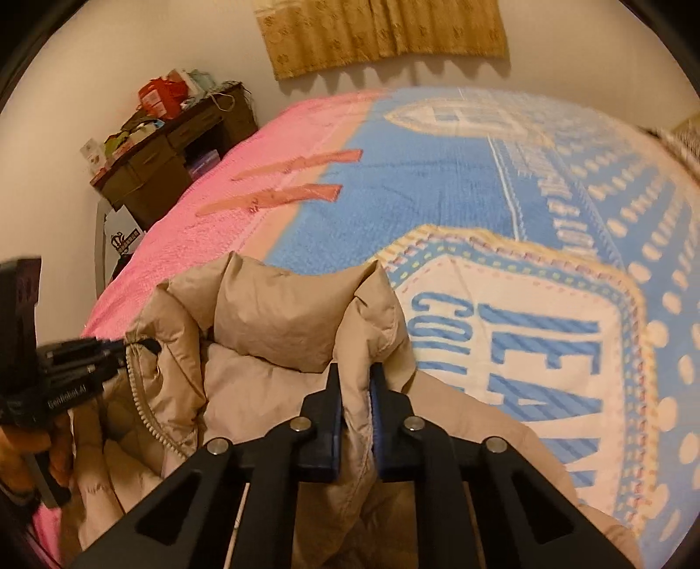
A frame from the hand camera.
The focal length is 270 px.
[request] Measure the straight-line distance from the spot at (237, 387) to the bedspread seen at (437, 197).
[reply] 10.5 in.
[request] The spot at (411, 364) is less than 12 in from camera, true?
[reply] Yes.
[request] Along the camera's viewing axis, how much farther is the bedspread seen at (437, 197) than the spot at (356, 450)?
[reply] 7.2 in.
